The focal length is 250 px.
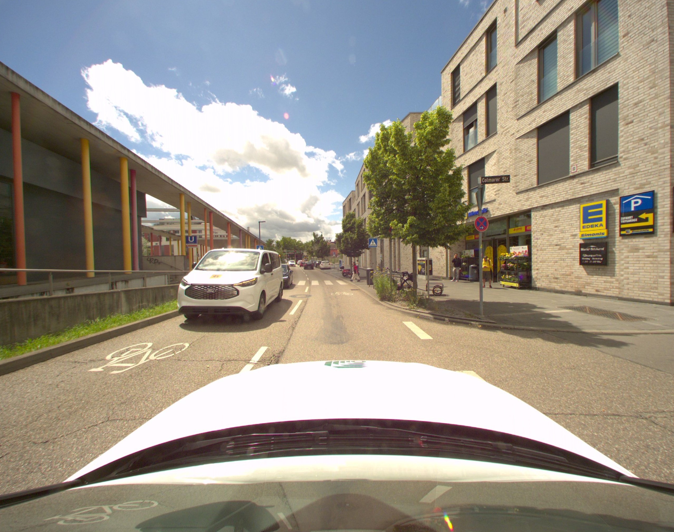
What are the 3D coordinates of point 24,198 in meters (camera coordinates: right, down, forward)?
(-9.23, -1.97, 7.70)

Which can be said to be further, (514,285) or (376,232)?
(514,285)

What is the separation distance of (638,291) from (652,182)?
3.17 meters

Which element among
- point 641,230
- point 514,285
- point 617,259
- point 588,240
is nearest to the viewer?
point 641,230

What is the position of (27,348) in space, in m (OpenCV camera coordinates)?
(-4.85, 1.27, 4.10)

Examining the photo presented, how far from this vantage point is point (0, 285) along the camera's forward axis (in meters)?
7.82

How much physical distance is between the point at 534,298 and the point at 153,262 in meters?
20.7

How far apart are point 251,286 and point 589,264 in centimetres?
1150

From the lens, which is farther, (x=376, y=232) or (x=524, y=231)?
(x=524, y=231)

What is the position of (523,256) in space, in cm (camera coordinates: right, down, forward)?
(858, -42, 1153)

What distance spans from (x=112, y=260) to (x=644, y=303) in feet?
67.3

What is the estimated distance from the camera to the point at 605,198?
330 inches

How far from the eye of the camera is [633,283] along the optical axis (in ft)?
25.4

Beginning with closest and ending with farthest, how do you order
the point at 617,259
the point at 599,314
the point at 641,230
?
1. the point at 599,314
2. the point at 641,230
3. the point at 617,259

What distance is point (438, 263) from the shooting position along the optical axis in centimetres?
1879

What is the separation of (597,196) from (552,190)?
1.61 metres

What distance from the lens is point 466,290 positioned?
11299 millimetres

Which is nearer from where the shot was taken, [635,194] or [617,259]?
[635,194]

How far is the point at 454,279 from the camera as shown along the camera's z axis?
637 inches

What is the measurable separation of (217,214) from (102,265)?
13612 mm

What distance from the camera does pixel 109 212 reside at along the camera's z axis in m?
12.4

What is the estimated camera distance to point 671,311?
6313mm

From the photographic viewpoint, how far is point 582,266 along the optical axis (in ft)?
30.2
